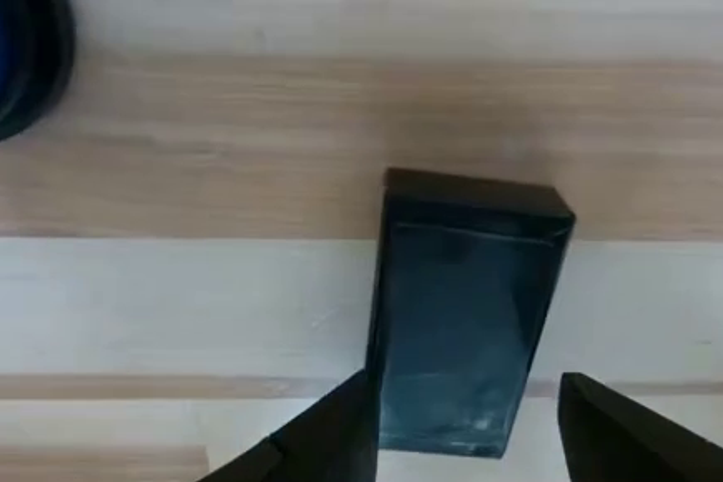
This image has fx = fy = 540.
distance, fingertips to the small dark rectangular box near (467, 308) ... 1.8 cm
